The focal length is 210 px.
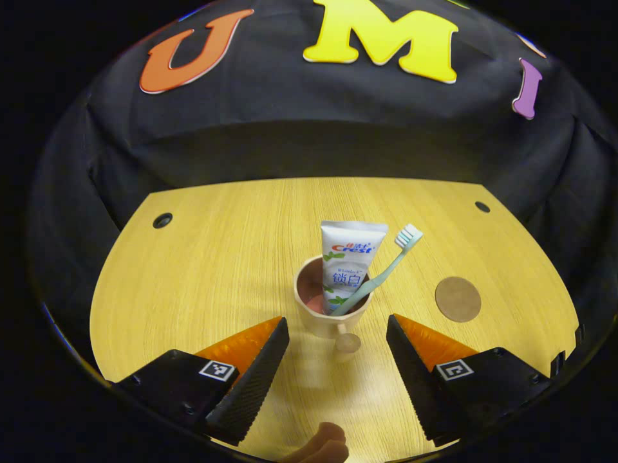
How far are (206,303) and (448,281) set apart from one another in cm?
37.5

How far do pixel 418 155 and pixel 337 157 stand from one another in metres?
0.219

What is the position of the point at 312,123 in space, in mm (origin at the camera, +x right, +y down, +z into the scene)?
(-1, -269, 397)

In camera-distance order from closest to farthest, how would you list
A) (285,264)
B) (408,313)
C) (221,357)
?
(221,357)
(408,313)
(285,264)

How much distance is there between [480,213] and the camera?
40.8 cm

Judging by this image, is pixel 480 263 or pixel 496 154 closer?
pixel 480 263

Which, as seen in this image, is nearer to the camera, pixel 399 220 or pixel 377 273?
pixel 377 273

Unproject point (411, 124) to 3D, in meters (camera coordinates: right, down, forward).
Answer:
(0.233, -0.297, 0.386)

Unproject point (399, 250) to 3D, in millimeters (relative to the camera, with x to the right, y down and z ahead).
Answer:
(154, 37, 326)

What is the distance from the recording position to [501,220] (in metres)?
0.388

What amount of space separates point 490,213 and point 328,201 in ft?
1.534

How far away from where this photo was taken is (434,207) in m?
0.425

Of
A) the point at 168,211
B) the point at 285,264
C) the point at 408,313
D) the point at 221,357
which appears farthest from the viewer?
the point at 168,211

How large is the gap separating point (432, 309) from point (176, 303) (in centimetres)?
38.0

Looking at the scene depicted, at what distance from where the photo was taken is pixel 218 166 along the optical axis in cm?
45.4

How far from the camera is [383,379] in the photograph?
0.553 ft

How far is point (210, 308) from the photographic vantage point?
24.8 centimetres

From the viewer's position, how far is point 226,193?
0.469 m

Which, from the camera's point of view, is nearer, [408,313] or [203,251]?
[408,313]

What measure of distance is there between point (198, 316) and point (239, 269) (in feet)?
0.349

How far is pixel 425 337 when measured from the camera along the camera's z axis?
94 mm

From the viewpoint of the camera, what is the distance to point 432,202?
1.450ft

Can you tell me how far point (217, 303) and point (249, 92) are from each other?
446mm
